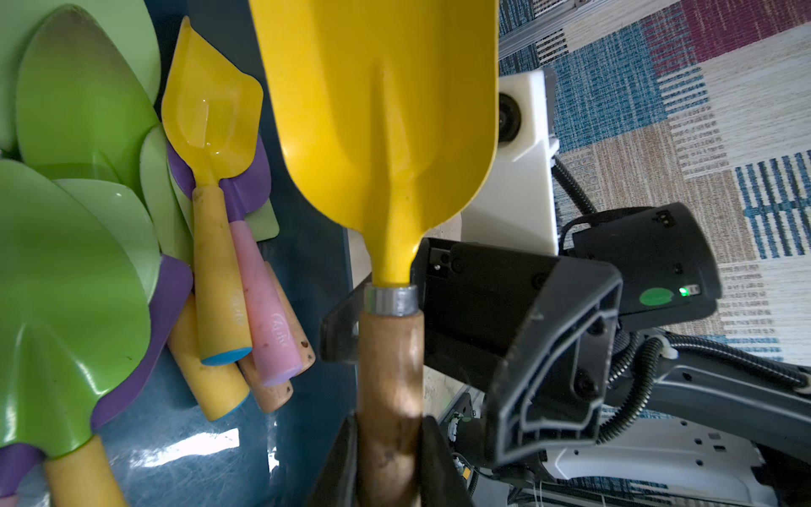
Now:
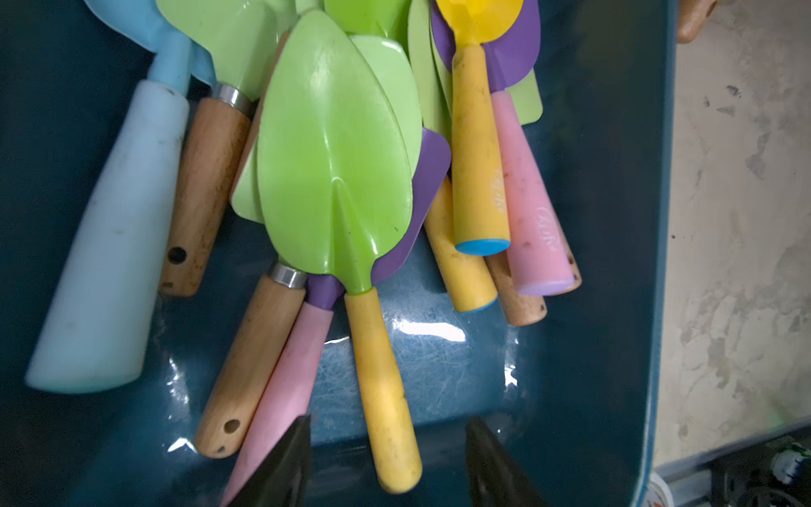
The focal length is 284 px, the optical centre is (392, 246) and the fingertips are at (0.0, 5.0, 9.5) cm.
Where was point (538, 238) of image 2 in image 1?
[273, 339]
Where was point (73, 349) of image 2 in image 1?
out of view
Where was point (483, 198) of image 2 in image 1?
[224, 316]
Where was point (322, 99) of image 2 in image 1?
[12, 249]
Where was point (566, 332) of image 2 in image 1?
[312, 401]
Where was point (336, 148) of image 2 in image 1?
[35, 293]
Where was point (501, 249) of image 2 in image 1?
[244, 354]
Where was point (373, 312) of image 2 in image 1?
[93, 468]
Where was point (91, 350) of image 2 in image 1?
out of view
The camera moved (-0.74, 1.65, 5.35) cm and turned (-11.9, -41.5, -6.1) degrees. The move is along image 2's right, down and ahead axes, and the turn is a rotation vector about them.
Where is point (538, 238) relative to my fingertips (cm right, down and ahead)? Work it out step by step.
In image 1: (273, 339)
Lens distortion: small
Corrected for the turn = (273, 339) rotated by (11.9, 41.5, 6.1) degrees = (484, 272)
Parallax in x = 484 - 538 = -54 px
Pixels from centre = 484 - 392 = 92 px
Depth = (focal length * move right - pixels from centre * move ahead) / parallax = (284 * (-0.74) - 92 * 5.35) / (-54) = (-210.16 - 492.2) / (-54) = -702.36 / (-54) = 13.0 cm
Right of the camera = (x - centre x) * depth / focal length = (538 - 392) * 13.0 / 284 = 6.7 cm
Down from the camera = (y - centre y) * depth / focal length = (238 - 246) * 13.0 / 284 = -0.4 cm
Offset = (right, down, depth) - fingertips = (6.7, -0.4, 13.0) - (0.0, 5.0, 9.5) = (6.7, -5.4, 3.5) cm
Would closing now pinch that exact spot? no
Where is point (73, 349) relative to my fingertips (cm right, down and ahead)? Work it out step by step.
In image 1: out of view, so can't triangulate
Depth: about 8.3 cm
Right of the camera = (x - centre x) * depth / focal length = (73 - 392) * 8.3 / 284 = -9.3 cm
Down from the camera = (y - centre y) * depth / focal length = (349 - 246) * 8.3 / 284 = 3.0 cm
Offset = (right, down, depth) - fingertips = (-9.3, 3.0, 8.3) - (0.0, 5.0, 9.5) = (-9.3, -2.0, -1.2) cm
Would closing now pinch that exact spot? no
